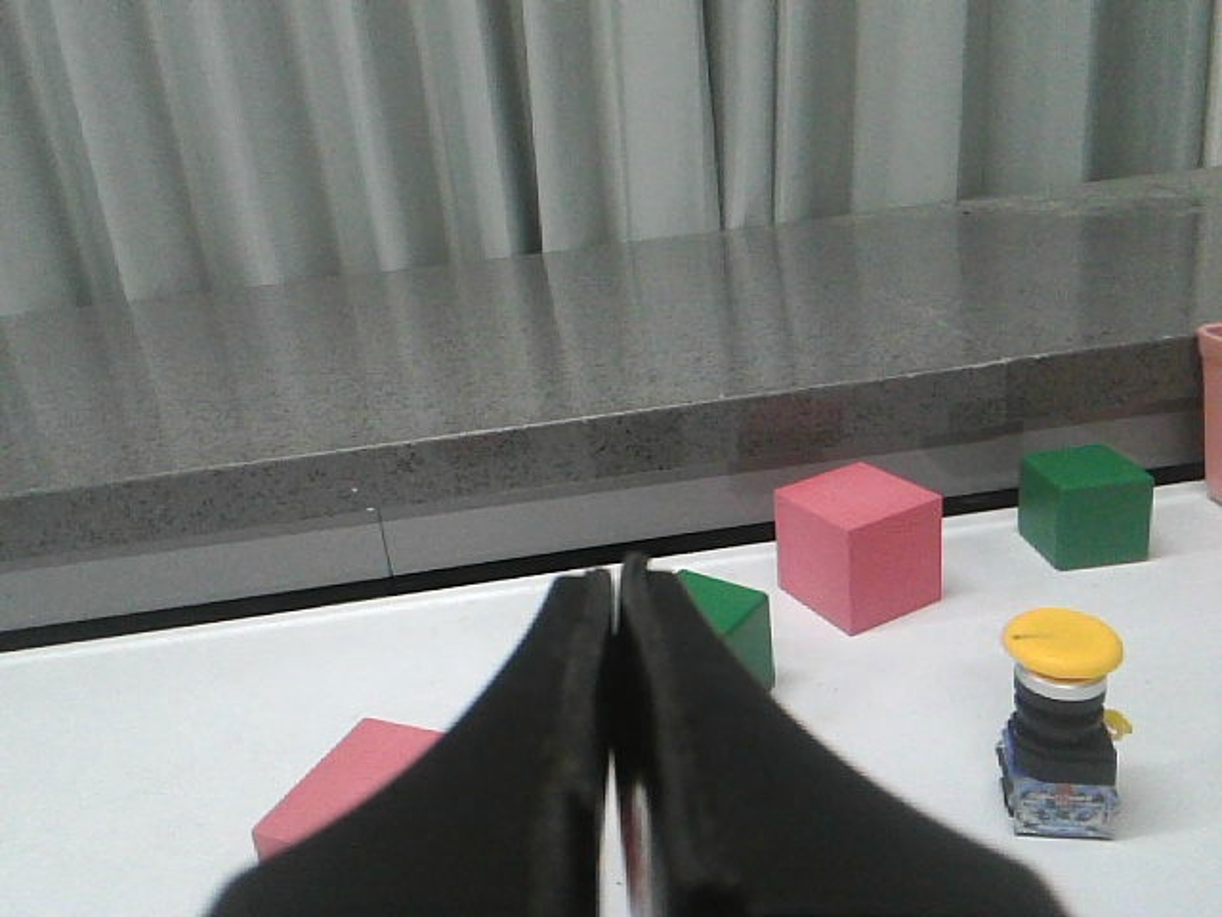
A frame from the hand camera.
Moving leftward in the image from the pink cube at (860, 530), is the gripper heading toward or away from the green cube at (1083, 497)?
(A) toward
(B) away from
(B) away from
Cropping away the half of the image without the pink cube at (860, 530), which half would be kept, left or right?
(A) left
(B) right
(B) right
